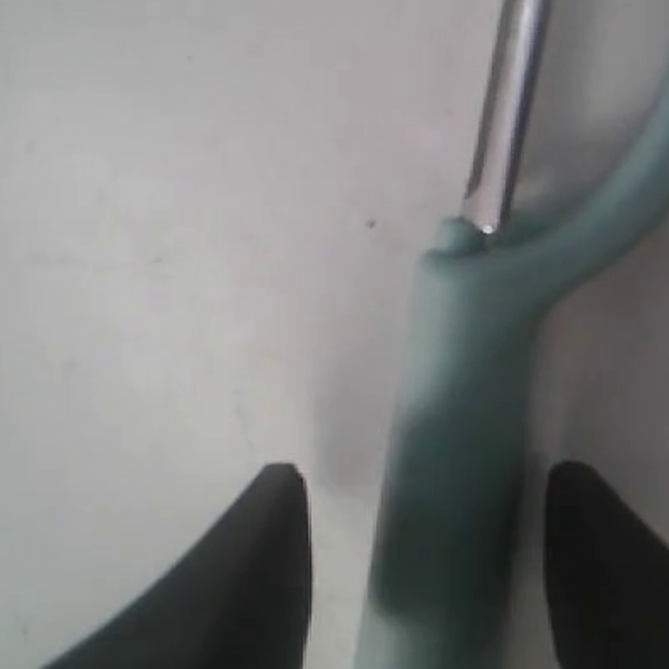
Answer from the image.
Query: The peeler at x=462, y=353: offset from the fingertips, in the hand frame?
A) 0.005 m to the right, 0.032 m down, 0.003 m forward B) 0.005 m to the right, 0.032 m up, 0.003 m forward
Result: B) 0.005 m to the right, 0.032 m up, 0.003 m forward
